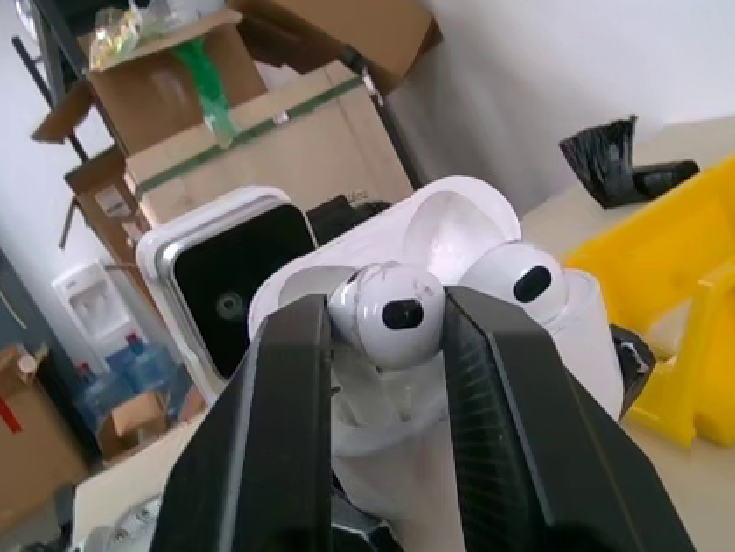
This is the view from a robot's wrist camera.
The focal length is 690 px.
farther object (point (203, 351) | the earbuds at pixel (384, 314)): point (203, 351)
direct distance point (585, 365)–the earbuds at pixel (384, 314): 4 centimetres
point (585, 365)/point (366, 137) closer to camera: point (585, 365)
point (440, 409) camera distance: 11 centimetres
dist point (203, 351) to point (440, 409): 10 centimetres
point (609, 174) or point (718, 325) in front: point (718, 325)
range to point (389, 244): 13 centimetres
